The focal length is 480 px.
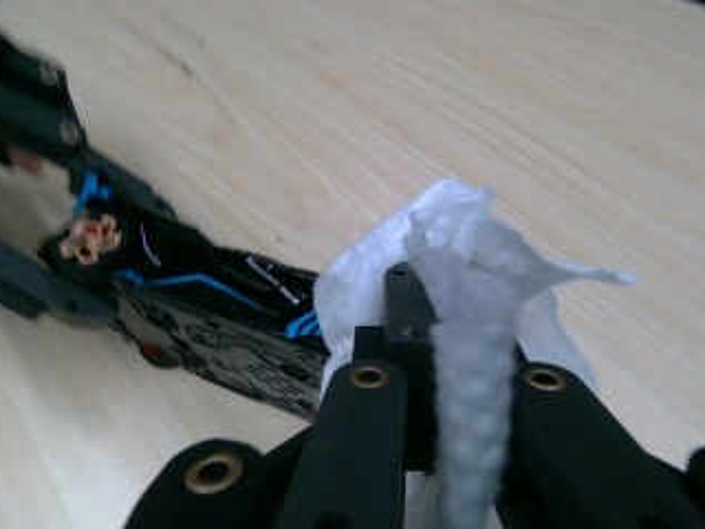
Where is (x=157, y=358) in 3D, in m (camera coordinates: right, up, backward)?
(-0.071, -0.034, -0.177)

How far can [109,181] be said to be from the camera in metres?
0.160

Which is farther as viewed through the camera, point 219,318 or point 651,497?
point 219,318

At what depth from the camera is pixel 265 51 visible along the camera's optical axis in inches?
12.57

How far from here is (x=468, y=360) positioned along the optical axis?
0.070 metres

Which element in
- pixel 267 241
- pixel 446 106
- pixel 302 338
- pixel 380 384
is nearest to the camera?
pixel 380 384

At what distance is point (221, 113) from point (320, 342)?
0.215m

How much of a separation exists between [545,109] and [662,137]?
0.214 ft

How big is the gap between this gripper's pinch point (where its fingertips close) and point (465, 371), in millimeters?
43

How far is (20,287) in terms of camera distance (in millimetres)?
144

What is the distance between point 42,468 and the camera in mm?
165

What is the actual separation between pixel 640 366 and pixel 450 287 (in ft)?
0.454

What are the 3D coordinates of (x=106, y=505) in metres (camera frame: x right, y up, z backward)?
(-0.079, -0.078, -0.157)

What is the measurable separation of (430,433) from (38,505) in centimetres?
15.0

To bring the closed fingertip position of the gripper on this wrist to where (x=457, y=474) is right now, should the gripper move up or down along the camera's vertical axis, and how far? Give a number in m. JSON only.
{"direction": "down", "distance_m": 0.021}

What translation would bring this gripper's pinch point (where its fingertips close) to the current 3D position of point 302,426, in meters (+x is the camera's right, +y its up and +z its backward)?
(-0.033, -0.049, -0.058)

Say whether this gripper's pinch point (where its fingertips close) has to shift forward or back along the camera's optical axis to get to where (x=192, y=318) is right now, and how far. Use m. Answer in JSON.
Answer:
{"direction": "forward", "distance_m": 0.022}

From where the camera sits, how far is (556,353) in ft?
0.321

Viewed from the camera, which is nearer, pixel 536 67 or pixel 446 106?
pixel 446 106

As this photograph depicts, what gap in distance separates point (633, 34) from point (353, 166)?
237mm

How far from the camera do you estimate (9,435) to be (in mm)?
172

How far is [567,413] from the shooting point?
0.202 feet

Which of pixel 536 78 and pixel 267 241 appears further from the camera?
pixel 536 78

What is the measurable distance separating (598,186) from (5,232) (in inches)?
11.25

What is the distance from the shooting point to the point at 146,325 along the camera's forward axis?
0.153 m

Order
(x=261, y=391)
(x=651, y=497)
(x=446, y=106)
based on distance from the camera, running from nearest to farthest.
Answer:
1. (x=651, y=497)
2. (x=261, y=391)
3. (x=446, y=106)

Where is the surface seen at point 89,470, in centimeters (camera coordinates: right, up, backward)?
(-8.8, -6.9, -16.4)
